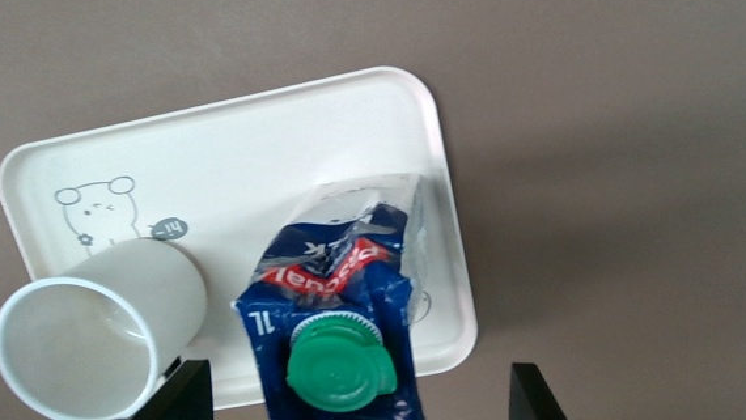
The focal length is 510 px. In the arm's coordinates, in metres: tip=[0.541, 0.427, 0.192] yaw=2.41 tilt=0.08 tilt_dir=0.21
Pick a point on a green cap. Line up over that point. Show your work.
Green cap: pixel (339, 369)
Going straight down, the gripper lands at: (366, 376)
Gap right in the picture ~ -0.009 m
Gap up in the picture ~ 0.003 m
Picture right, in the arm's axes = (cos(yaw), sin(yaw)) = (cos(2.41), sin(2.41)) = (-0.744, 0.668)
Picture up, in the arm's axes = (-sin(yaw), cos(yaw)) = (-0.668, -0.744)
Move = gap right * picture right + gap up * picture up = -0.009 * (-0.744, 0.668) + 0.003 * (-0.668, -0.744) = (0.005, -0.008) m
New position = tip + move = (0.541, 0.427) + (0.005, -0.008) = (0.546, 0.419) m
Distance to move = sqrt(0.005**2 + (-0.008)**2) = 0.009 m
Lined up before moving (within 0.02 m)? 0.009 < 0.02, so yes
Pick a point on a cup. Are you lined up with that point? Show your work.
Cup: pixel (87, 339)
Going straight down, the gripper lands at: (366, 376)
Gap right in the picture ~ -0.213 m
Gap up in the picture ~ -0.073 m, after correcting for the viewing angle (in raw pixels, the point is above the landing spot)
Picture right, in the arm's axes = (cos(yaw), sin(yaw)) = (cos(2.41), sin(2.41)) = (-0.744, 0.668)
Picture up, in the arm's axes = (-sin(yaw), cos(yaw)) = (-0.668, -0.744)
Move = gap right * picture right + gap up * picture up = -0.213 * (-0.744, 0.668) + (-0.073) * (-0.668, -0.744) = (0.207, -0.088) m
New position = tip + move = (0.541, 0.427) + (0.207, -0.088) = (0.748, 0.339) m
Distance to move = sqrt(0.207**2 + (-0.088)**2) = 0.225 m
Lined up (within 0.02 m)? 0.225 >= 0.02, so no
